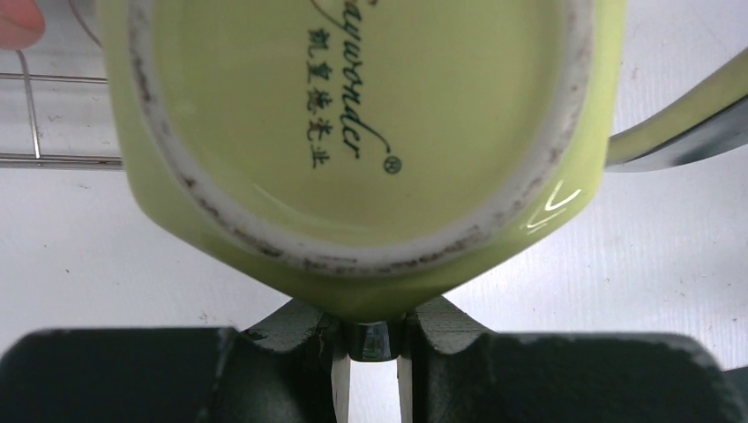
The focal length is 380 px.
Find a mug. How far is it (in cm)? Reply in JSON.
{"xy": [364, 145], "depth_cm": 7.2}
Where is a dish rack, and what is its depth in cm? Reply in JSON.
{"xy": [58, 153], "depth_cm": 22.0}
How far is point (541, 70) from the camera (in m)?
0.070
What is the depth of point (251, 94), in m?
0.072
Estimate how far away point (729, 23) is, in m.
0.238
